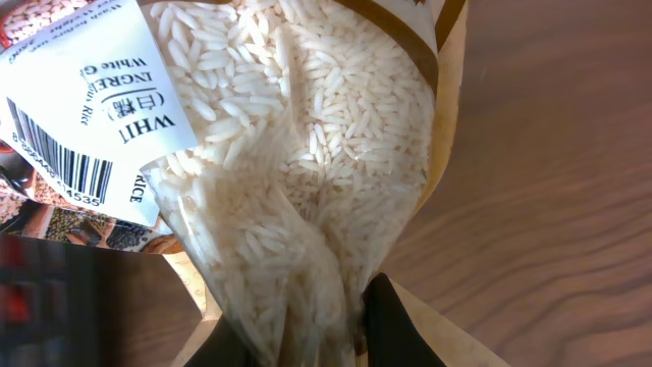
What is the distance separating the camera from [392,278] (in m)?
0.251

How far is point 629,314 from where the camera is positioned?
228mm

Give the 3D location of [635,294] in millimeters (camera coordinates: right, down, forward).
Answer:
(219, 79, 230)

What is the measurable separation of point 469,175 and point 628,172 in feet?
0.382

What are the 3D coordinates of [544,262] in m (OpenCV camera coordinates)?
(0.163, 0.059, 0.241)

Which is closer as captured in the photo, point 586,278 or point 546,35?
point 586,278

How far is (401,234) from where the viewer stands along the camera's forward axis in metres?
0.257

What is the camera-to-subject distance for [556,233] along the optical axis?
24.5 centimetres

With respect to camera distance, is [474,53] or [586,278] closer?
[586,278]

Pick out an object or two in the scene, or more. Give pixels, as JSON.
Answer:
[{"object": "rice bag", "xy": [295, 174]}]

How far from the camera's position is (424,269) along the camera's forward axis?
0.818ft

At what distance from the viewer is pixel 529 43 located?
0.282m

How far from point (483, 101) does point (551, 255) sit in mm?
130

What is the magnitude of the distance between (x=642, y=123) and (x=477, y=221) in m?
0.151

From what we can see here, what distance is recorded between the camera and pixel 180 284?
0.268 metres

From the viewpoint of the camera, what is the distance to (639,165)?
24.9cm

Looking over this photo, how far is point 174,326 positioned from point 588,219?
328 millimetres
